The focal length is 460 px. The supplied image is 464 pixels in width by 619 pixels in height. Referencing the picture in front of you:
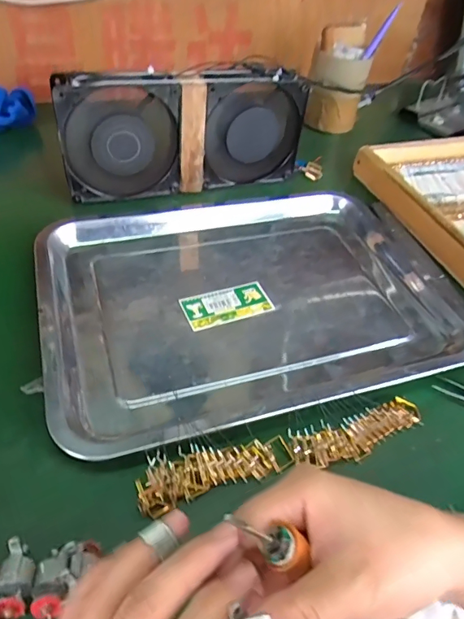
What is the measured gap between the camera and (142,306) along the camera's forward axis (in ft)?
1.33

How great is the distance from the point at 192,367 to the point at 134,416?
0.06 metres

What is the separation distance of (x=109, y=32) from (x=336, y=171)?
39.6 cm

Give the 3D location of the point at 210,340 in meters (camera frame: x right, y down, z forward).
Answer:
(-0.018, 0.026, 0.385)

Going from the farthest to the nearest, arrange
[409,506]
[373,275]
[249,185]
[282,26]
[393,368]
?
[282,26] > [249,185] > [373,275] > [393,368] > [409,506]

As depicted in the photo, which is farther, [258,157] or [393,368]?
[258,157]

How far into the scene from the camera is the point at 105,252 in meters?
0.45

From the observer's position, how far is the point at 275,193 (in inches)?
23.31

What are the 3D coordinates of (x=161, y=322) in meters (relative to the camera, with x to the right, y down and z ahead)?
(-0.061, 0.011, 0.393)

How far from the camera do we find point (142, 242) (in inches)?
18.68

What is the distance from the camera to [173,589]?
0.553 ft

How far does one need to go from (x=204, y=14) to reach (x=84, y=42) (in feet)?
0.58

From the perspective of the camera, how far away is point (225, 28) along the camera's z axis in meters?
0.69

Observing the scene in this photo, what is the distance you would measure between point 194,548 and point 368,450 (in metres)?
0.17

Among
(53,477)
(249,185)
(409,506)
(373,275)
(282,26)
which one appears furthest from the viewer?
(282,26)

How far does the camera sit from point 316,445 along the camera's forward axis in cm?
31.0

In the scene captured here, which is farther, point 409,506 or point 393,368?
point 393,368

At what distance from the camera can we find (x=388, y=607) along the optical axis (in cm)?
17.3

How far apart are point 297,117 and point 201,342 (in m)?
0.31

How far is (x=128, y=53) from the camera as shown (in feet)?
2.19

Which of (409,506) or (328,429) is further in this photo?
(328,429)

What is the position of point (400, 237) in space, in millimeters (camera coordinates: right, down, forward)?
(186, -80, 505)

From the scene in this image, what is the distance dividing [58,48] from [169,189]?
11.67 inches
